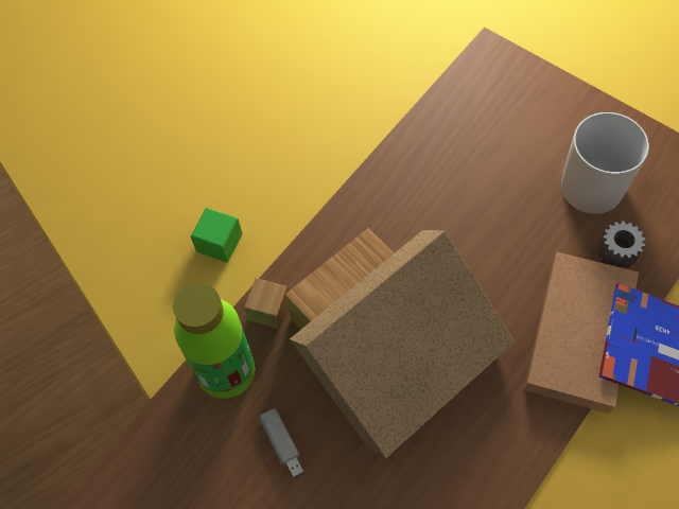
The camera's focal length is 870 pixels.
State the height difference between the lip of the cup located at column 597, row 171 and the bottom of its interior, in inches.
2.4 in
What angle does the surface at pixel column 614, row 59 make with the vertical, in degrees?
90 degrees
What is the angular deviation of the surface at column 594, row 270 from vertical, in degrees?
90 degrees
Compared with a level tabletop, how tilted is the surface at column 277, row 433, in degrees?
0 degrees
